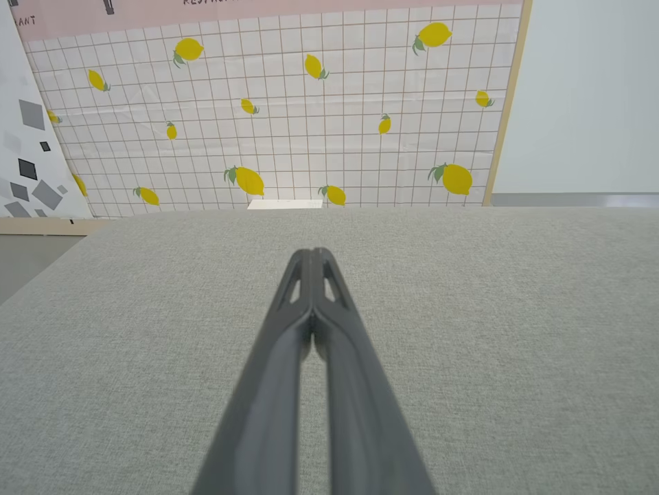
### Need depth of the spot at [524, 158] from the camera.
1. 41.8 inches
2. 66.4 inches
1. 41.8 inches

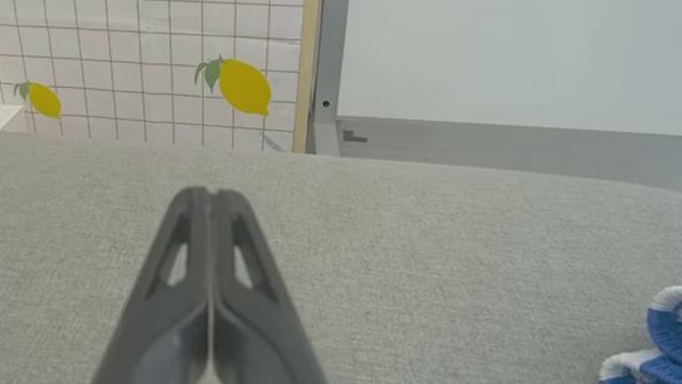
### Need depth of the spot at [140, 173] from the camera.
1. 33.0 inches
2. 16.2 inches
2. 16.2 inches

